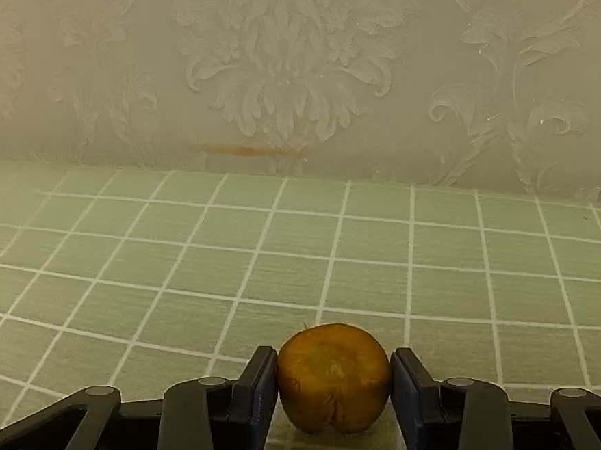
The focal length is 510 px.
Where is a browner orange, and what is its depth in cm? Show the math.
Pixel: (334, 378)
Endpoints: (334, 323), (334, 431)
Size in pixels = 431 − 323 = 108 px
Actual size ≈ 3.1 cm
Distance = focal length × actual size ÷ size in pixels = 510 × 3.1 ÷ 108 = 14.6 cm
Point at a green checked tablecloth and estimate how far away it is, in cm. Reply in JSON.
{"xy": [267, 243], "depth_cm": 26.1}
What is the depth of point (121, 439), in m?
0.085
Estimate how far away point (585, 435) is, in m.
0.072
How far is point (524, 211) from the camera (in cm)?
28.7
